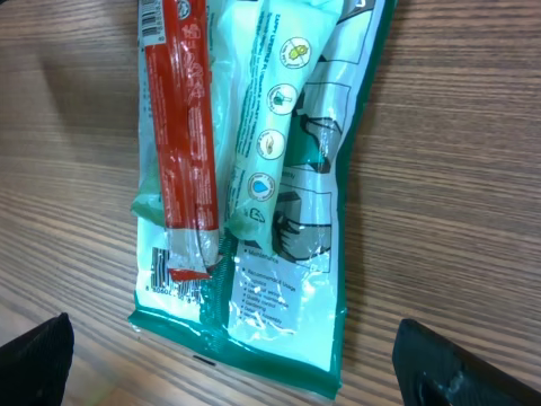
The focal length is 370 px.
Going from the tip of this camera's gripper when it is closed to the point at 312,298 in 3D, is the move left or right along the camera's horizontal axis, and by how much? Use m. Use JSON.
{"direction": "right", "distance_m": 0.030}

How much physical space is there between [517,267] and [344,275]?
0.072 meters

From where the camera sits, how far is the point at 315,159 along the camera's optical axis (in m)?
0.164

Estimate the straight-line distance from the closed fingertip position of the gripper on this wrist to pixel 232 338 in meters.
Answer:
0.132

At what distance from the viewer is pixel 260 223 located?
0.557 ft

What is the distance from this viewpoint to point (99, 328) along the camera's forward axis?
0.285m

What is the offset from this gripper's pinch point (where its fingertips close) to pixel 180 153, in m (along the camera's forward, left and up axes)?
(0.066, 0.030, 0.057)

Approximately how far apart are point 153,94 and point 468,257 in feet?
0.520

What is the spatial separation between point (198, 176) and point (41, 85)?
0.580ft

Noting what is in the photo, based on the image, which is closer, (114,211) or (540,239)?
(540,239)

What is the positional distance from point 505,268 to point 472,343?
4.0cm

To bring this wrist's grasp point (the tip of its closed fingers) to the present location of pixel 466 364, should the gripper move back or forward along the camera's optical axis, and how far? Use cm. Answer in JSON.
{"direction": "back", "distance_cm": 2.2}

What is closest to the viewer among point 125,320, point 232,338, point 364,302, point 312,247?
point 312,247

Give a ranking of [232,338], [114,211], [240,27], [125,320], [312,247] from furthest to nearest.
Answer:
1. [125,320]
2. [114,211]
3. [232,338]
4. [312,247]
5. [240,27]

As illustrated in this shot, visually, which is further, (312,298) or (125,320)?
(125,320)

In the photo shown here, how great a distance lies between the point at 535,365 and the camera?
0.567 ft

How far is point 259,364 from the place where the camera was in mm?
212

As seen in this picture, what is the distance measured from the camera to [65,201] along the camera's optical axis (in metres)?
0.266

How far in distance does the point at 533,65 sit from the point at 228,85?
119 millimetres

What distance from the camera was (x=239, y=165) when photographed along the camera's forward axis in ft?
0.534

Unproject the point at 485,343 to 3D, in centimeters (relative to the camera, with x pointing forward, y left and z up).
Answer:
(17.8, -9.8, -6.5)

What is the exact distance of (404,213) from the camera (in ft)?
0.586

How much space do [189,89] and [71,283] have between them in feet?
0.723

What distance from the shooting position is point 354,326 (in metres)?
0.201

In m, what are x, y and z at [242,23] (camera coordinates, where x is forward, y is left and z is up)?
(0.148, 0.012, 0.073)

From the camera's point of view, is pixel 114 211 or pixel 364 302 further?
pixel 114 211

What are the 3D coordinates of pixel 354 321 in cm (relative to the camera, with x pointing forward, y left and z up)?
(20.0, -4.4, -6.3)
